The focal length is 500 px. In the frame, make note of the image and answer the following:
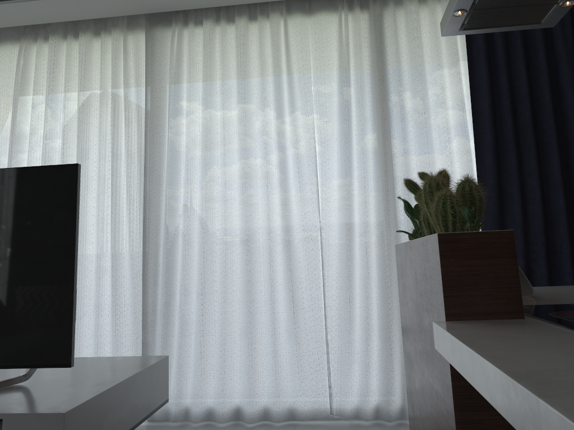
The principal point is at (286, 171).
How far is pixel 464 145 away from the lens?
2925mm

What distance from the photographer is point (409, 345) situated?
1.89 metres

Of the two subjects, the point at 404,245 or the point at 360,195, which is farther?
the point at 360,195

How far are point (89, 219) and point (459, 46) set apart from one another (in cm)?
260

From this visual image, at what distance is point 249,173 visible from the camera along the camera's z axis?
10.0 feet

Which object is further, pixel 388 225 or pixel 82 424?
pixel 388 225

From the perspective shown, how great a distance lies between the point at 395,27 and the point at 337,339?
1.95 metres

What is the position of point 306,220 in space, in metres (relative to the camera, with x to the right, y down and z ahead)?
(0.12, 0.30, 2.98)

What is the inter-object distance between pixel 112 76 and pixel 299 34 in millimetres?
1264

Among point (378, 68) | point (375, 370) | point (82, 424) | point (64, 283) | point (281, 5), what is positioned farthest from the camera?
point (281, 5)

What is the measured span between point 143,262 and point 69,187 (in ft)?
4.51

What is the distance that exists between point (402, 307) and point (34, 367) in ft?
4.57

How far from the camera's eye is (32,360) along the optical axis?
1.69 m

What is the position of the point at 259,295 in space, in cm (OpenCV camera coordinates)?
(-17, 75, 296)

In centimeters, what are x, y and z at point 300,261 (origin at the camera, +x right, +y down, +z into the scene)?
(8, 55, 298)

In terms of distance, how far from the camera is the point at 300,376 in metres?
2.82

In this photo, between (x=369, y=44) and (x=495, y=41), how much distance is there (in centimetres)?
75

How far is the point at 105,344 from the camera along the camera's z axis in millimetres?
3044

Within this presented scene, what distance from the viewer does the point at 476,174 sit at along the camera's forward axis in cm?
295

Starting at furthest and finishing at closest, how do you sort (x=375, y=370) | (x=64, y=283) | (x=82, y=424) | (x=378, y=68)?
(x=378, y=68) > (x=375, y=370) > (x=64, y=283) > (x=82, y=424)

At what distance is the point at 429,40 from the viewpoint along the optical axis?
10.3 ft

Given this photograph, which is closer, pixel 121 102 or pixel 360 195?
pixel 360 195

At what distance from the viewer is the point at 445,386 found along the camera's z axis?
120 centimetres
